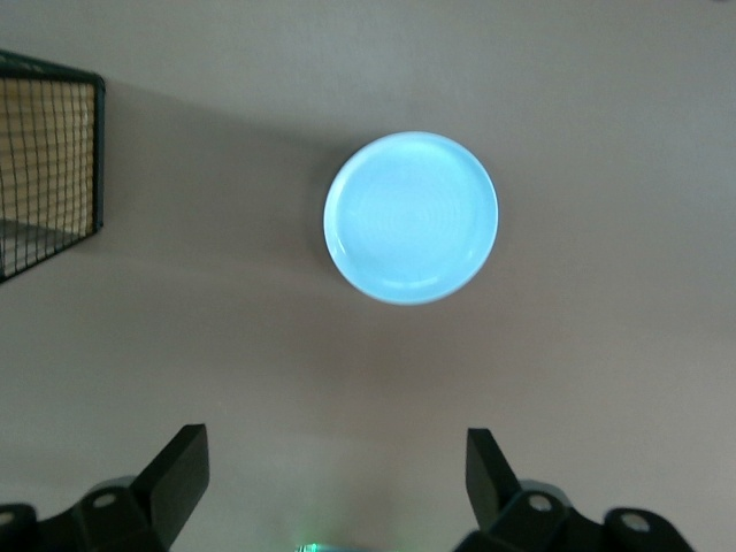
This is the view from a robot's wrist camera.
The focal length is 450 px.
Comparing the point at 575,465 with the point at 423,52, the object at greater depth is the point at 575,465.
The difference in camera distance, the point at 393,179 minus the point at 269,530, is -195 mm.
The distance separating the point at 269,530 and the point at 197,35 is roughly 657 mm.
